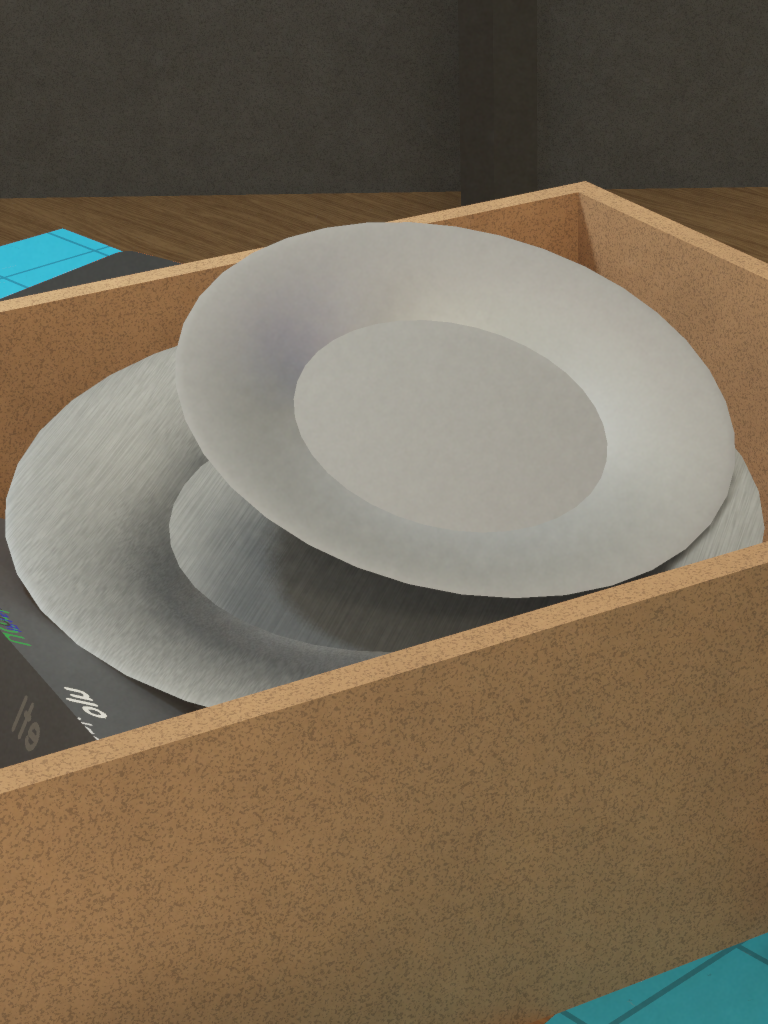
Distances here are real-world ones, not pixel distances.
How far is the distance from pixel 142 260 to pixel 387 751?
64.7cm

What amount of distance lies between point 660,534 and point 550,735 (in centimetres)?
13.2

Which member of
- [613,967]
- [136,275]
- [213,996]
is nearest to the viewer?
[213,996]

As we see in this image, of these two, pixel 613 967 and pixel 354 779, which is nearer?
pixel 354 779

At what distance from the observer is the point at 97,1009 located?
0.56 m

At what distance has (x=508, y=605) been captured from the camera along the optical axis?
0.69m

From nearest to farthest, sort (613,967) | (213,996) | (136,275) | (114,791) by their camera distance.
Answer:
1. (114,791)
2. (213,996)
3. (613,967)
4. (136,275)

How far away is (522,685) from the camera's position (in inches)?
22.99

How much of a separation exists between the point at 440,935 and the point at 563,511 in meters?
0.17

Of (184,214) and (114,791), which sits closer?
(114,791)

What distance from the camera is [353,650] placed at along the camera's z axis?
2.211 feet

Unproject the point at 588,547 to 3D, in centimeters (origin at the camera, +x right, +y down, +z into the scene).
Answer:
(6.2, 1.1, 70.3)

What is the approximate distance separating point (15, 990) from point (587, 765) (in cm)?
15.9

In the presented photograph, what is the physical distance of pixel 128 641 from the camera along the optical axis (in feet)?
2.17

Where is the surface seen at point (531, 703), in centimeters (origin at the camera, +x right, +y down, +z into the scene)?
(3.7, 4.8, 58.8)

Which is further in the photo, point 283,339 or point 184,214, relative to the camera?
point 184,214

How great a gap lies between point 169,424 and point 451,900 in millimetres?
227

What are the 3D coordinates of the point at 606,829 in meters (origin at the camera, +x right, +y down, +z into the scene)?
(0.059, 0.084, 0.618)

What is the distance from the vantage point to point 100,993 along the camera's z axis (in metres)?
0.55

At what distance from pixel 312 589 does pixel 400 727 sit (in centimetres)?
13.5

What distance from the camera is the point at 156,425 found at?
2.505ft

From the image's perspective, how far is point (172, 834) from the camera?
547mm

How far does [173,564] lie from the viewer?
0.71 m
